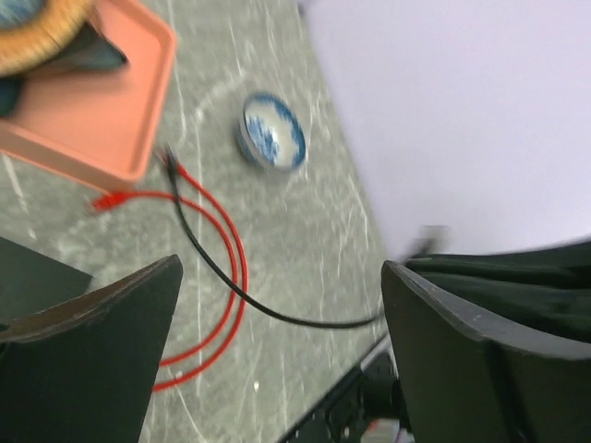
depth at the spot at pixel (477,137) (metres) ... 0.66
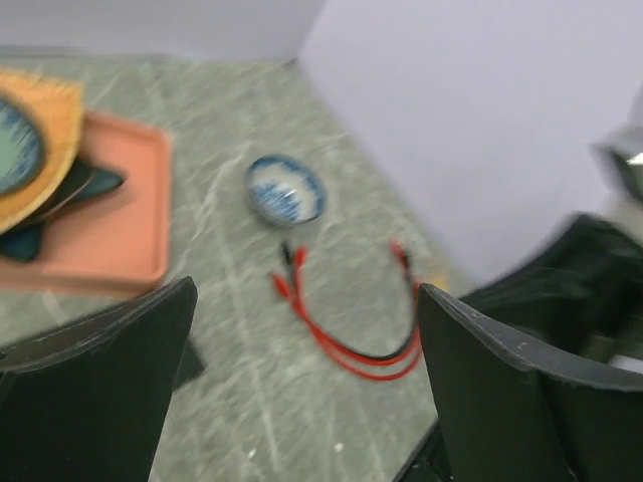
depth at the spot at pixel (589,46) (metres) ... 0.56
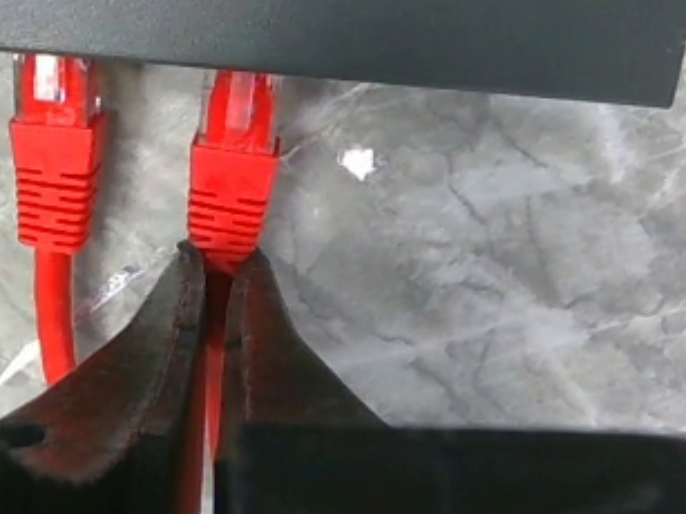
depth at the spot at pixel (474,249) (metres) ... 0.15
